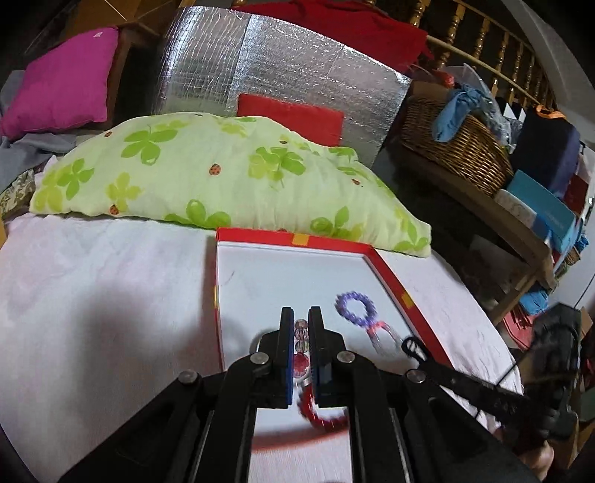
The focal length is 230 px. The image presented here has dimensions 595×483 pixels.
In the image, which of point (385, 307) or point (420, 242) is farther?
point (420, 242)

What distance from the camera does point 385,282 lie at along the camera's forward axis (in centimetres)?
35.6

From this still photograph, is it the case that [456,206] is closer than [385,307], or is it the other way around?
[385,307]

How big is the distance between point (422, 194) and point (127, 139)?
1.221 metres

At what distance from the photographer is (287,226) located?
366mm

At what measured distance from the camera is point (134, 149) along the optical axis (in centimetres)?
26.5

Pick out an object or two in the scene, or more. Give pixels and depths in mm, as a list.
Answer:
- leaf-print pillow (223, 178): 316 mm

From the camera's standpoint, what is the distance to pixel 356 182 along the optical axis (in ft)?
1.352

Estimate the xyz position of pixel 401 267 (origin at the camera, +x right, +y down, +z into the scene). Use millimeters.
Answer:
(227, 27, 456)

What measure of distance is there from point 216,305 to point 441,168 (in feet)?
2.595

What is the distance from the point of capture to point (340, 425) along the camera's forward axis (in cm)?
15.9

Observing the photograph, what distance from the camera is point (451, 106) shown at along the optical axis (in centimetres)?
45.9

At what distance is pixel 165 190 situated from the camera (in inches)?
11.11

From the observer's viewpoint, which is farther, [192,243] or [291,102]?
[291,102]

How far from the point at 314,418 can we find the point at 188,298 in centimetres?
17.5

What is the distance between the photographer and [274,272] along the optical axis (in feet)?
0.969

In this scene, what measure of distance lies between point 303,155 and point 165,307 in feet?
1.200

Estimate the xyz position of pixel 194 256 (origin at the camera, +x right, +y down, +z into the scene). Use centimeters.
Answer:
(-13.5, 0.2, 28.0)
